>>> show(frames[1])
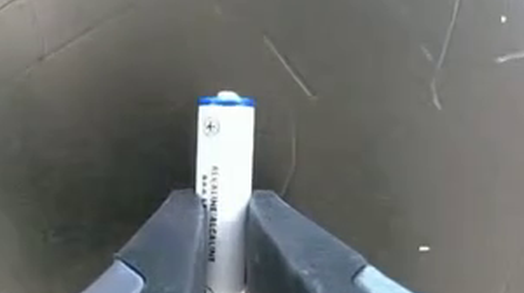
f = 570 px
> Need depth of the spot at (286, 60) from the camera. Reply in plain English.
I'd estimate 4.4 inches.
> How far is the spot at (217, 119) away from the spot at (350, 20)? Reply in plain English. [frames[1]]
They're about 1.4 inches apart.
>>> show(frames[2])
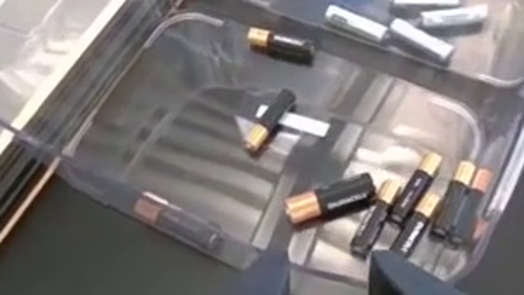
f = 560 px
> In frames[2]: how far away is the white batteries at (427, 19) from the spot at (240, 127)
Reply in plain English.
That's roughly 5.4 inches.
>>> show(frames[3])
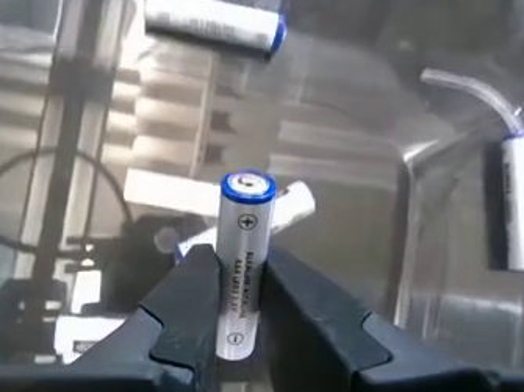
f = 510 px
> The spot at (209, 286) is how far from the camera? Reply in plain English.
Maybe 3.2 inches.
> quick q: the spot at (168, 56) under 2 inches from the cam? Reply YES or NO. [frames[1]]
NO.
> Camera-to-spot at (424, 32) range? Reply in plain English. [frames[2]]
Roughly 14.1 inches from the viewpoint.
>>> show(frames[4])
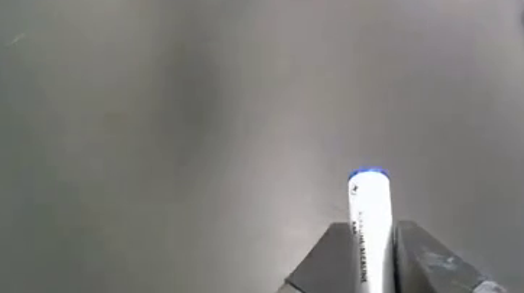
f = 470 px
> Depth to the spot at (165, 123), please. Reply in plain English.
I'd say 9.2 inches.
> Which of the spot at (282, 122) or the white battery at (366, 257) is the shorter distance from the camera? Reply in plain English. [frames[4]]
It looks like the white battery at (366, 257) is nearer.
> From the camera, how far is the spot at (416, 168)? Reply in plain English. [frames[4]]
Roughly 9.4 inches from the viewpoint.
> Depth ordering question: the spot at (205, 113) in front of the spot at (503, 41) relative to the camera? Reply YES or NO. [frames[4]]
YES.
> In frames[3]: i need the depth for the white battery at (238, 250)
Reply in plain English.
That's 4.1 inches.
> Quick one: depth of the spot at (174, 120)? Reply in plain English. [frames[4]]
9.3 inches.
